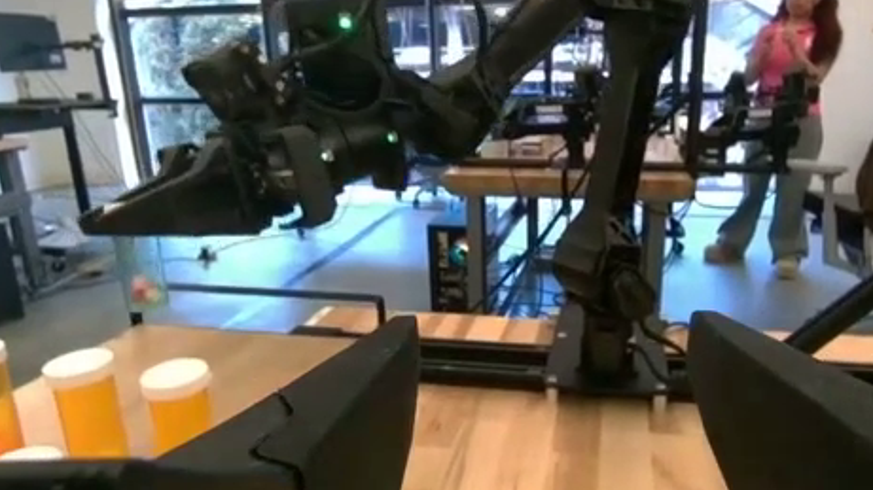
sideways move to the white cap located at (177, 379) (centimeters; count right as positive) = -14.8
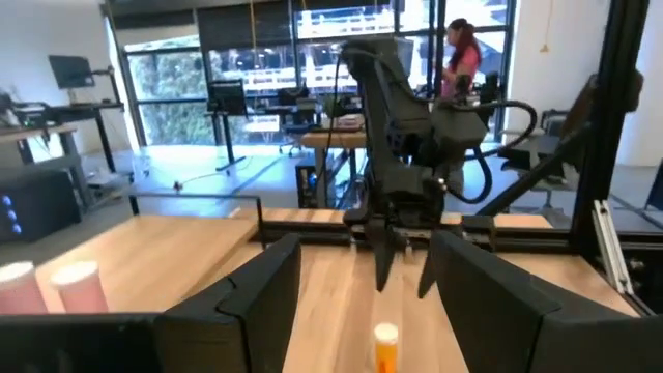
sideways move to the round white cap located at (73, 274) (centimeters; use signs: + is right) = -19.7
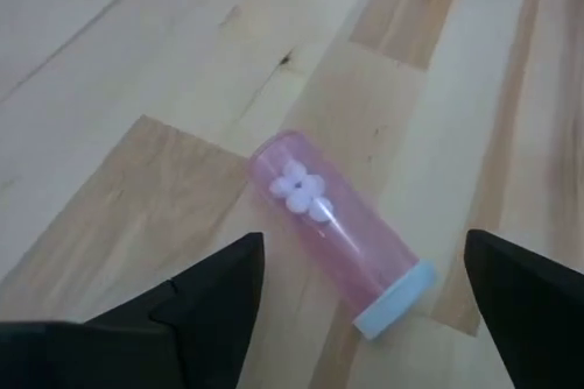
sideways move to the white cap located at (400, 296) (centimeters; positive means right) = 1.0
